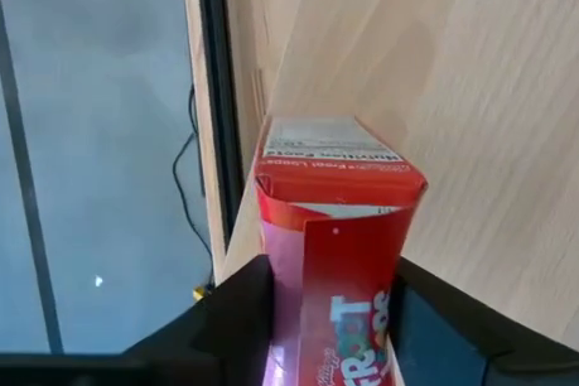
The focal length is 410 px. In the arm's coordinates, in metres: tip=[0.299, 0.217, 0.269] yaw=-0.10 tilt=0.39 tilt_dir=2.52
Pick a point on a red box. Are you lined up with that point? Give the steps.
Red box: pixel (334, 246)
Spot straight below the gripper: (334, 275)
Error right in the image ≈ 0.007 m
Error up in the image ≈ 0.016 m
Image right, in the arm's axes = (cos(yaw), sin(yaw)) = (cos(-0.10), sin(-0.10)) = (0.995, -0.100)
Image up, in the arm's axes = (-sin(yaw), cos(yaw)) = (0.100, 0.995)
Move = error right * image right + error up * image up = 0.007 * (0.995, -0.100) + 0.016 * (0.100, 0.995) = (0.009, 0.015) m
Goal = tip + move = (0.299, 0.217) + (0.009, 0.015) = (0.308, 0.232) m
Distance to move = sqrt(0.009^2 + 0.015^2) = 0.017 m
Lined up (within 0.02 m)? 0.017 < 0.02, so yes
